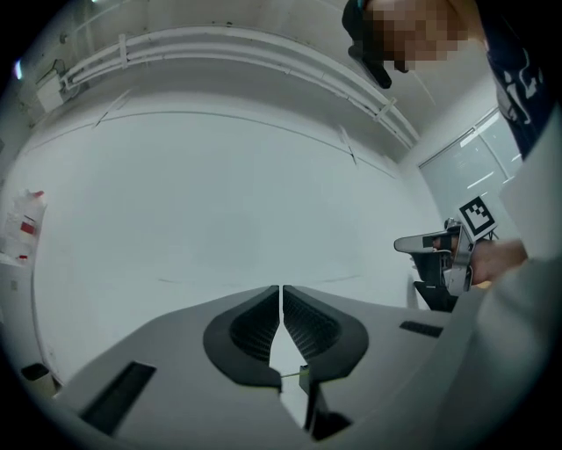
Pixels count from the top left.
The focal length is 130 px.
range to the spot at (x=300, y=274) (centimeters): 57.2
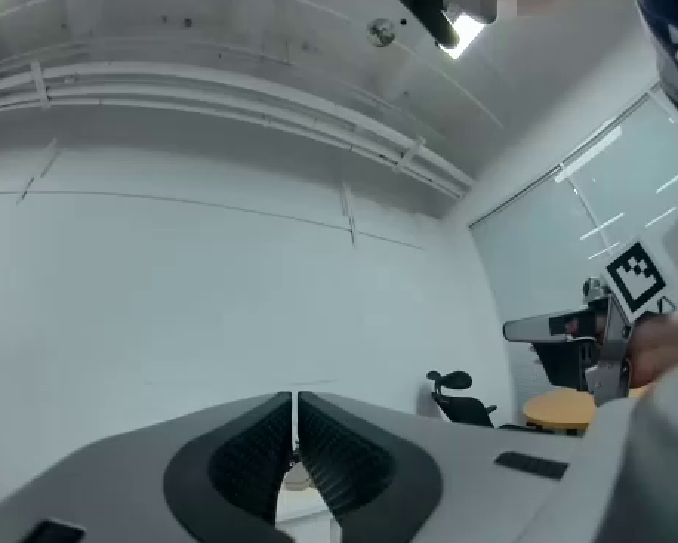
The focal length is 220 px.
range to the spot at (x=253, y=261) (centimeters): 124.3
